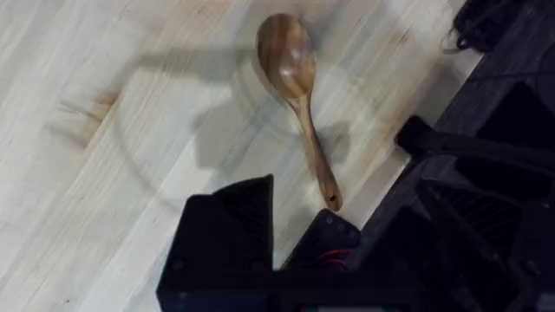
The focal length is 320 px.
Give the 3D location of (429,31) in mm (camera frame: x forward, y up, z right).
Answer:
(416, 168, 204)

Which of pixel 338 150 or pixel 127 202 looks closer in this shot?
pixel 127 202

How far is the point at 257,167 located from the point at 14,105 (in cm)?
27.4

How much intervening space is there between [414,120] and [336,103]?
0.370 feet

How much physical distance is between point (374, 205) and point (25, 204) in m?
0.435

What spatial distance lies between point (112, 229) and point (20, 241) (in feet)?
0.324

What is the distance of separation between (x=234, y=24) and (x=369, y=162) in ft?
0.817

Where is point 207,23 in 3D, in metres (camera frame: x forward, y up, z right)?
(0.360, 0.154, -0.077)

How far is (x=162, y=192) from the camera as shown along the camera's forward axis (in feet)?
1.265

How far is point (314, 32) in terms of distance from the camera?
38.7 centimetres

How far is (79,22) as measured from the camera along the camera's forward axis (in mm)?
336

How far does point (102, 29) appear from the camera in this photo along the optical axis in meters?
0.341

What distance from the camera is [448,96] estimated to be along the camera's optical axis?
440 millimetres

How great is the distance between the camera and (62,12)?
0.331 metres

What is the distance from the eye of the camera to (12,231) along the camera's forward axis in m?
0.360

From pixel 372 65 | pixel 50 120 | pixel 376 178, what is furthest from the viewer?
pixel 376 178

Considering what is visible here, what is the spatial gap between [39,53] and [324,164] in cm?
34.4

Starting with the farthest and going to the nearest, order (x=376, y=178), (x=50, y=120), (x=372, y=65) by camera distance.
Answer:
(x=376, y=178)
(x=372, y=65)
(x=50, y=120)

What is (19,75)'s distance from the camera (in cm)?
33.4

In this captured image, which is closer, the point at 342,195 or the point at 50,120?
the point at 50,120

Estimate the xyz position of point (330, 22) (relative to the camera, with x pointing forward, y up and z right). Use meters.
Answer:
(0.388, 0.168, 0.069)

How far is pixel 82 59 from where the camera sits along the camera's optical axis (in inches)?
13.47

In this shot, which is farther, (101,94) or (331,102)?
(331,102)
